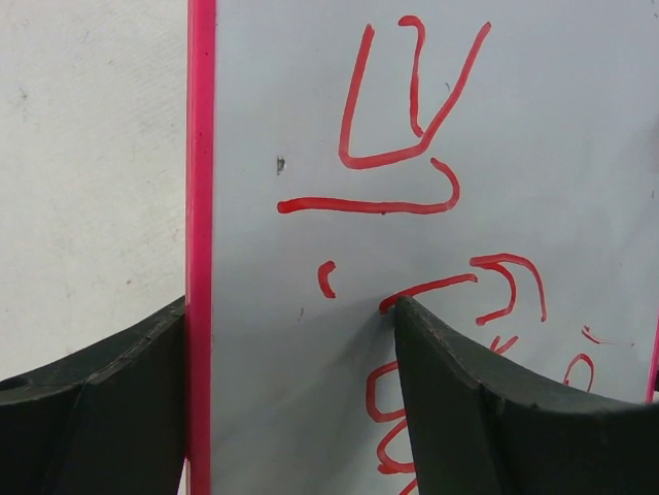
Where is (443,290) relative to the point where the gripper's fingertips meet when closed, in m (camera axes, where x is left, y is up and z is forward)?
(-0.051, 0.003, 0.014)

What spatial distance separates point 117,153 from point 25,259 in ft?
0.351

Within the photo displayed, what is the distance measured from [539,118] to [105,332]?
0.304 meters

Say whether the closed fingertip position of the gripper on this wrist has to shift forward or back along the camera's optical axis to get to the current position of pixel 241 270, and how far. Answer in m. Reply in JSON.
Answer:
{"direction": "back", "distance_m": 0.027}

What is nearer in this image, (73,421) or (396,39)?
(73,421)

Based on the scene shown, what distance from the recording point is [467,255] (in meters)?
0.168

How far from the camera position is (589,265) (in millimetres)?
213

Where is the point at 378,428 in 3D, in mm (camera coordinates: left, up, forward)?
(-17, -63, 154)

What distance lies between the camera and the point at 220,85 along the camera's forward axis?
11.4 cm

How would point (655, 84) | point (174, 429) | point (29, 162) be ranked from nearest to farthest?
point (174, 429) < point (655, 84) < point (29, 162)

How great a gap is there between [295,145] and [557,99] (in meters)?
0.124

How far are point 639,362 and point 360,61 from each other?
23.8 cm

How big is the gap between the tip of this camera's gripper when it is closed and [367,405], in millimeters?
41

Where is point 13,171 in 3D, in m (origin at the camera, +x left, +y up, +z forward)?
(0.225, 0.054, 0.307)

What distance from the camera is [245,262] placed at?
122mm

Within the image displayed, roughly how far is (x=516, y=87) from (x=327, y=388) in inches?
5.16

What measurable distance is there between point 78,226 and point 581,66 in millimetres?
314

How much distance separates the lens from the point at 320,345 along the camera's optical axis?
0.138m

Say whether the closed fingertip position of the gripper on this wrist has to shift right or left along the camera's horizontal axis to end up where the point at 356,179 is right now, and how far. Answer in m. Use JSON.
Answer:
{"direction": "right", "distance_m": 0.018}

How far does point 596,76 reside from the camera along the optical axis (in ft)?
0.651

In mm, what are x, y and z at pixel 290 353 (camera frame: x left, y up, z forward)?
(12, -31, 132)

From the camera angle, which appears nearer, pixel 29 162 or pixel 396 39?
pixel 396 39

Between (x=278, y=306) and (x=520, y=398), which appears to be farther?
(x=278, y=306)

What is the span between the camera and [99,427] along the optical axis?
0.240 feet

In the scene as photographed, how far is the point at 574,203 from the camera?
0.201 meters

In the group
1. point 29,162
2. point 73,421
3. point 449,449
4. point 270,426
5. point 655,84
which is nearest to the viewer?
point 73,421

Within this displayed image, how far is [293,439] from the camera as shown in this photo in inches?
5.37
